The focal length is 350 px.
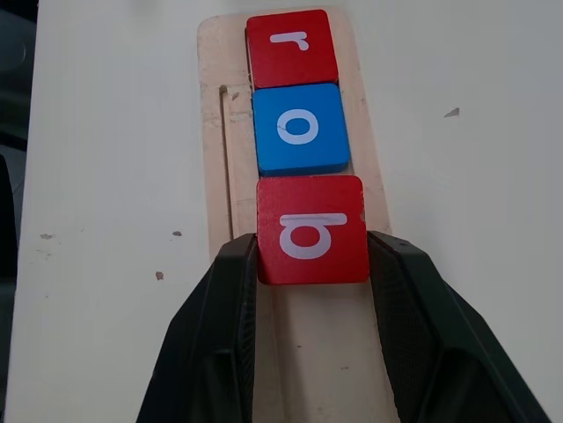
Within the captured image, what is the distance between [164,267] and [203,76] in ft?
0.240

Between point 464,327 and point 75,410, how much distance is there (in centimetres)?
12.3

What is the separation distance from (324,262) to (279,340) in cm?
3.0

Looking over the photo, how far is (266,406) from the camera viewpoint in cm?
10.0

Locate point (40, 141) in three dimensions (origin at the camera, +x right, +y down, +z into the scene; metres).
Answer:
(-0.098, -0.029, 0.141)

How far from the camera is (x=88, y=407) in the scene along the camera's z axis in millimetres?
115

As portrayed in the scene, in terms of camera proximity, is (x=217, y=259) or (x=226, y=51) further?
(x=226, y=51)

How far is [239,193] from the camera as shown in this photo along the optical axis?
0.119m

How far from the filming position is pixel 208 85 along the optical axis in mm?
131

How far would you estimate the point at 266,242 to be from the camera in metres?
0.096

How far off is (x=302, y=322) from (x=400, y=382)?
0.038 metres

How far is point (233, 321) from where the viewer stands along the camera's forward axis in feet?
0.209

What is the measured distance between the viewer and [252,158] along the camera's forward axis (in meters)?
0.122

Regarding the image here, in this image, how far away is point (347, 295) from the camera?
0.108 meters

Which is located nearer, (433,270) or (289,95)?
(433,270)

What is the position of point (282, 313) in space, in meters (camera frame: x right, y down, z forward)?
(0.002, 0.032, 0.107)

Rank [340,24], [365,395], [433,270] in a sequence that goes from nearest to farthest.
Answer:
[433,270] → [365,395] → [340,24]

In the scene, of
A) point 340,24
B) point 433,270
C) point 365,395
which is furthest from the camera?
point 340,24

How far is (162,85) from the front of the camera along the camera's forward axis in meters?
0.143

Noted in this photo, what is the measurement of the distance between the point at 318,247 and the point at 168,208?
6.4cm

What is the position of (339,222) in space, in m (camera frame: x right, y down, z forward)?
(0.017, 0.003, 0.096)

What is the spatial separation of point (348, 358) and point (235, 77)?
0.104 metres
